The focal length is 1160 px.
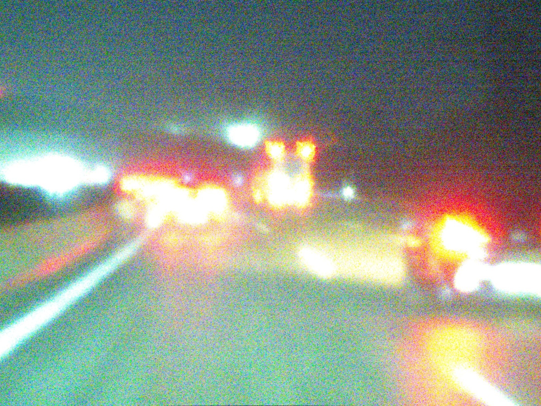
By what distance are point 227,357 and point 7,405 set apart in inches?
101

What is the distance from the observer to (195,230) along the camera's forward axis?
35.5 m

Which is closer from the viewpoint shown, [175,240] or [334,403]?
[334,403]

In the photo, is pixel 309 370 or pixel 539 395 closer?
pixel 539 395

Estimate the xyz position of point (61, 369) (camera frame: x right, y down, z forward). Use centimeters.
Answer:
(-166, 131, 918)

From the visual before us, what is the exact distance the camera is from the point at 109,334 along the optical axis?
11541mm

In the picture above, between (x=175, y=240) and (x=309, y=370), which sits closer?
(x=309, y=370)

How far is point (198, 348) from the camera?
10.4 m

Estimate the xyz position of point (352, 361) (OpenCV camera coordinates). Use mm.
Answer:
(696, 1331, 9824)

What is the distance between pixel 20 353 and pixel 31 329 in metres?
1.40

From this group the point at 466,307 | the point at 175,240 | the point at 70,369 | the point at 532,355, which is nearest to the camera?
the point at 70,369

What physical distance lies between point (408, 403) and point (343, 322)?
4555 mm

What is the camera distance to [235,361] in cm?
986

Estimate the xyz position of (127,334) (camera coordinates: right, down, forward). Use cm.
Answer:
(-142, 130, 1152)

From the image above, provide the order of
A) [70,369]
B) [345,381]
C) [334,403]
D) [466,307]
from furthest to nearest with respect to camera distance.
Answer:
[466,307], [70,369], [345,381], [334,403]

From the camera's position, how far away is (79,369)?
956 centimetres

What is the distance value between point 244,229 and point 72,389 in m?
27.2

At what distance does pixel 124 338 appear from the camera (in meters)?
11.2

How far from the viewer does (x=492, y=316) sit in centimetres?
1220

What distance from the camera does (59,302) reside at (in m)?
14.2

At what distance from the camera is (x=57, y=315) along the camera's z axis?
13.3 meters

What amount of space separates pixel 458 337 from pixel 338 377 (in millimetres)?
3319

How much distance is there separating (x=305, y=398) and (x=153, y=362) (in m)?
1.90
